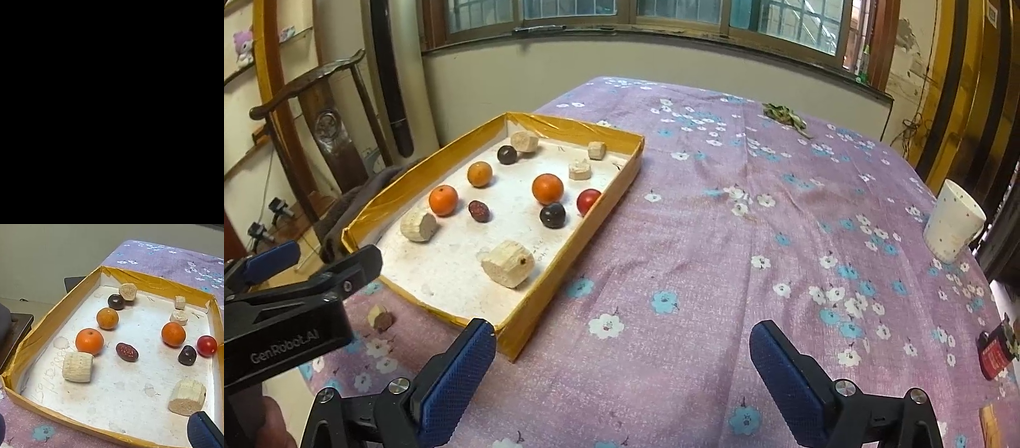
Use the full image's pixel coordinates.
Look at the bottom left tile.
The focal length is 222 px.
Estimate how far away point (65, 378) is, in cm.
24.8
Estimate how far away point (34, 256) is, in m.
1.58
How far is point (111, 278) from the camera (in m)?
0.42
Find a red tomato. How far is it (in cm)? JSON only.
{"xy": [207, 346], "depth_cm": 27.8}
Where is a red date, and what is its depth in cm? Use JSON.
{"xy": [127, 351], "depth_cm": 27.0}
